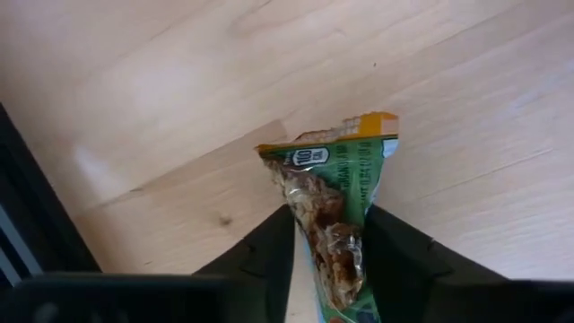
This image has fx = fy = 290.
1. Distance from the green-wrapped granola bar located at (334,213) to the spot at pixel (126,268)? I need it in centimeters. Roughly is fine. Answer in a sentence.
The green-wrapped granola bar located at (334,213) lies at a distance from the spot at pixel (126,268) of about 11 cm.
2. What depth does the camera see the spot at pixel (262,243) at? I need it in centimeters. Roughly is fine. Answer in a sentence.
Measured from the camera, the spot at pixel (262,243) is 7 cm away.
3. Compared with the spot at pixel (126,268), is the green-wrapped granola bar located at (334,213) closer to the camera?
Yes.
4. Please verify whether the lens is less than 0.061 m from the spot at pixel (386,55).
No.
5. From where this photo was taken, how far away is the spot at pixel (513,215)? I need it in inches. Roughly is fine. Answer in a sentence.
From the lens, the spot at pixel (513,215) is about 4 in away.
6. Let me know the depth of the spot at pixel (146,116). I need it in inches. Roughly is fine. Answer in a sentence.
Seen from the camera, the spot at pixel (146,116) lies at a depth of 5 in.
